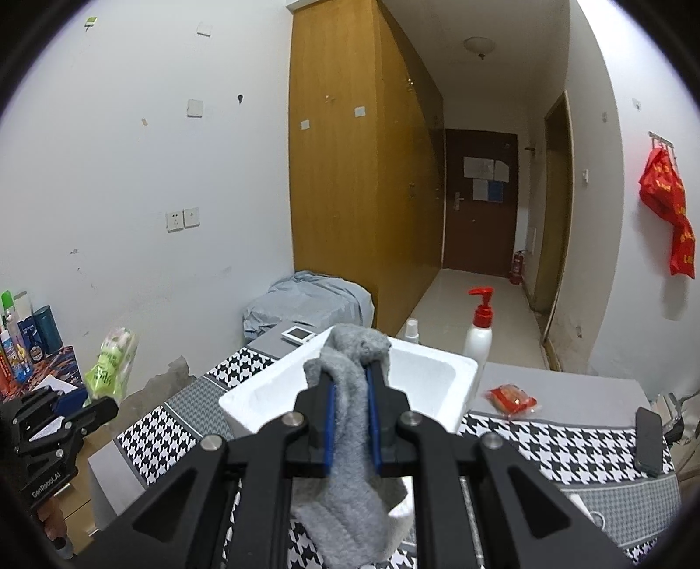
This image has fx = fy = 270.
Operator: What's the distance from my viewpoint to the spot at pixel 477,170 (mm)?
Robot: Estimated at 3085 millimetres.
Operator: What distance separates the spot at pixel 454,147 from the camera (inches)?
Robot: The camera is 122.4 inches from the spot at pixel 454,147.
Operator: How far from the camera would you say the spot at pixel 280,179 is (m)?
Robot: Estimated at 1.478 metres.
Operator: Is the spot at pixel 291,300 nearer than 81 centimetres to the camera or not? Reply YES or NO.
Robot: NO
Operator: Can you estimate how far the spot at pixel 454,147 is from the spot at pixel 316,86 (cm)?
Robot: My estimate is 263.2 centimetres.
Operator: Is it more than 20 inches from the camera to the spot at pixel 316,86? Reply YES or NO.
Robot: YES
